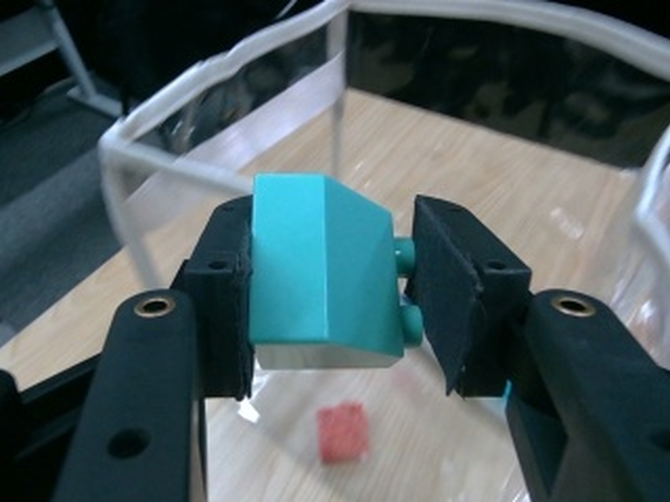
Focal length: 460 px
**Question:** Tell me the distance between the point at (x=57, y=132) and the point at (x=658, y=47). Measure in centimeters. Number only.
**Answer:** 205.6

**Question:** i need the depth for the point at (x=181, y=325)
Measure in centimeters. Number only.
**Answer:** 6.9

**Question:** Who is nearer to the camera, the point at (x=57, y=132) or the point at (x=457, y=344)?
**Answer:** point at (x=457, y=344)

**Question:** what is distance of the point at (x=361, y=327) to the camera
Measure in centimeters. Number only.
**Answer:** 9.6

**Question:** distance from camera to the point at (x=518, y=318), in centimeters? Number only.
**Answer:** 8.4

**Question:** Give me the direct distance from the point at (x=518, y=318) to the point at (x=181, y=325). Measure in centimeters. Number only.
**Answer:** 5.9

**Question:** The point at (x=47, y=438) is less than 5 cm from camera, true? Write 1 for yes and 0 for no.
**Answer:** 0

